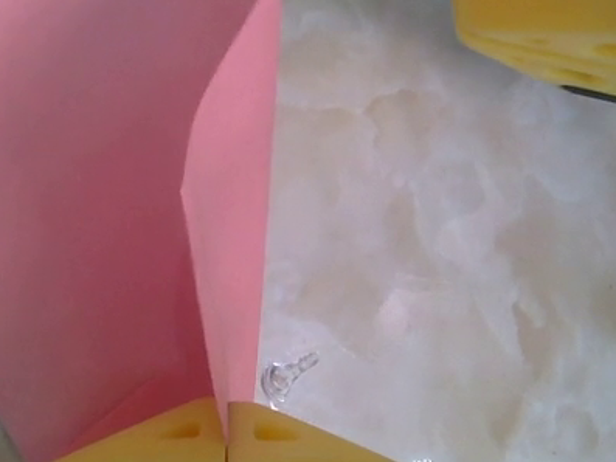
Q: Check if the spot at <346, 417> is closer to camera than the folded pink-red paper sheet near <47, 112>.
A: No.
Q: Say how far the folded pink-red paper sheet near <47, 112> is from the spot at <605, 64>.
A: Around 10.2 cm, point to point.
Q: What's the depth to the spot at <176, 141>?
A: Close to 11.4 cm.
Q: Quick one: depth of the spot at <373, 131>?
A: 14.7 cm from the camera.
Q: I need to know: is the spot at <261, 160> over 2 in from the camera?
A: Yes.
